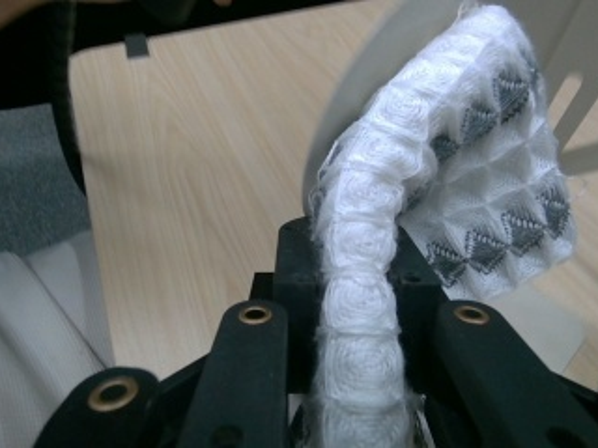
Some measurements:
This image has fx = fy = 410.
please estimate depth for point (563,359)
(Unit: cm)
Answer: It's 20.8 centimetres away.
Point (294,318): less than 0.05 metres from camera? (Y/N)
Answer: N
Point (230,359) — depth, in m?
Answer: Roughly 0.061 metres.
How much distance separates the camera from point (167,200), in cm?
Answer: That's 27.6 centimetres.
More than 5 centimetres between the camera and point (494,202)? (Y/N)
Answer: Y
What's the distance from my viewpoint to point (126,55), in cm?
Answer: Looks like 39.8 centimetres.
